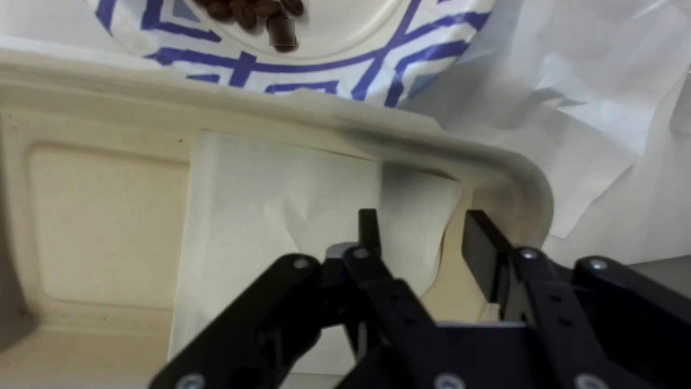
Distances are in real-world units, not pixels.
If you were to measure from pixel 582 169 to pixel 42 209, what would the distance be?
258 millimetres

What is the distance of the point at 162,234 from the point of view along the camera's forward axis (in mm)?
184

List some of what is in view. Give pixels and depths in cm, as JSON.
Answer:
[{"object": "tissue", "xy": [242, 216], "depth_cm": 18.0}]

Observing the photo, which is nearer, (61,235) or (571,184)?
(61,235)

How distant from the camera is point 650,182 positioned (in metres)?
0.217

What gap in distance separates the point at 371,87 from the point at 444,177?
61mm

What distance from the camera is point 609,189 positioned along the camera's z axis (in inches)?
8.42

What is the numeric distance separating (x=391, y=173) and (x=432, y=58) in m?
0.056

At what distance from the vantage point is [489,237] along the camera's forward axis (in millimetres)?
141

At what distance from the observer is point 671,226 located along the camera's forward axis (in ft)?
0.752

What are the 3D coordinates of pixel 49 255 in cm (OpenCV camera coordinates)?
(-13.6, 2.7, 18.1)

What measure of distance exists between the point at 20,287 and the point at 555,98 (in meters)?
0.268

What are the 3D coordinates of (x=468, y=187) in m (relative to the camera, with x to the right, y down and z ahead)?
(0.056, -0.004, 0.186)

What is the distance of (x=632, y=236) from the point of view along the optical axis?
0.228 m

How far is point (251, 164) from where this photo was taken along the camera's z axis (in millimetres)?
171

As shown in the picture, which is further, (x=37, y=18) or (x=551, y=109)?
(x=551, y=109)

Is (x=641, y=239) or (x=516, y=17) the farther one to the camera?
(x=641, y=239)

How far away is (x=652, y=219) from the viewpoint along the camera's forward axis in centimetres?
22.6
